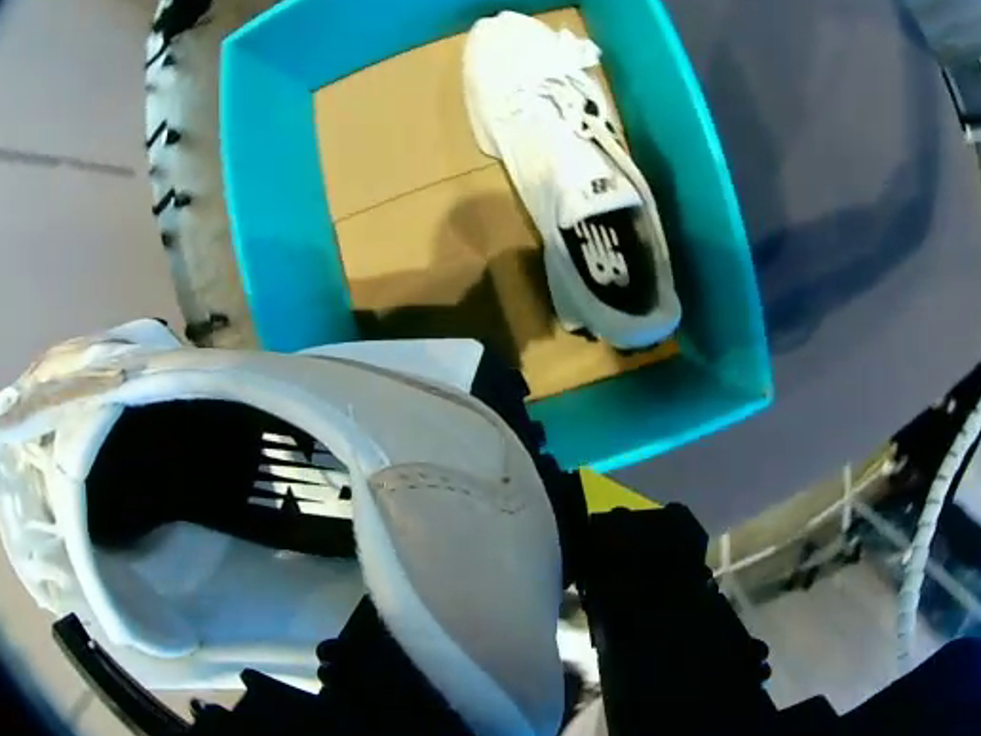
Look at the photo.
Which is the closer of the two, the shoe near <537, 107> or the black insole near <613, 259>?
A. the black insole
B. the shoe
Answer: B
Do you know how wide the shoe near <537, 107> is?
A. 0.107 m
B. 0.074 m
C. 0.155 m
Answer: B
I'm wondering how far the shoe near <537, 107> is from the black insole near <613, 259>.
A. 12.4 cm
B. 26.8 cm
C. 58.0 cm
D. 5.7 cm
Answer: A
